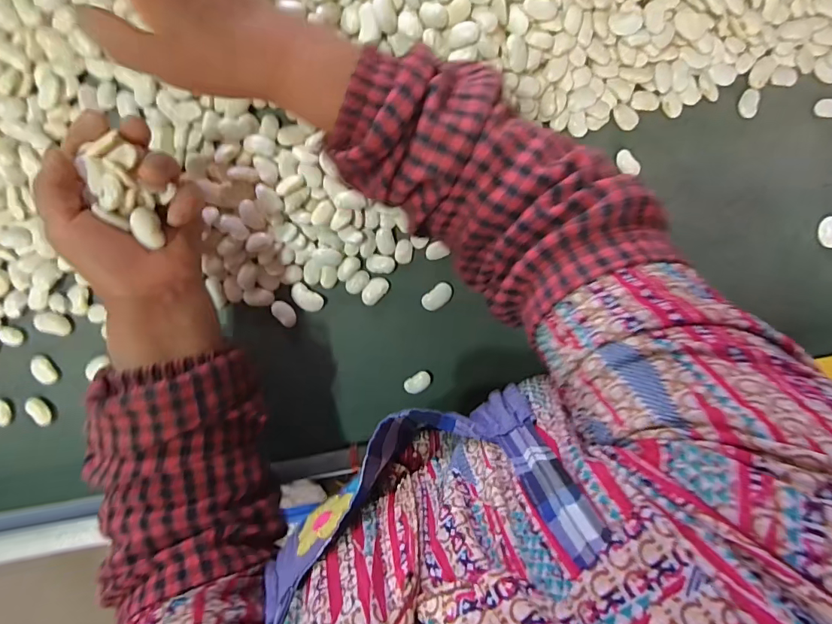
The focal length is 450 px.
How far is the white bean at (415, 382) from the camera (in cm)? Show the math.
Edges: (405, 391), (431, 374)
Actual span ≈ 2.8 cm
Apparent span = √((431 - 405)² + (391 - 374)²) = 31 px
Distance from the camera = focal length × actual span / apparent span = 450 × 2.8 / 31 = 40.6 cm
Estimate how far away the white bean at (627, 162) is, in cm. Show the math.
Edges: (618, 151), (638, 175)
Actual span ≈ 2.7 cm
Apparent span = √((638 - 618)² + (175 - 151)²) = 31 px
Distance from the camera = focal length × actual span / apparent span = 450 × 2.7 / 31 = 39.2 cm
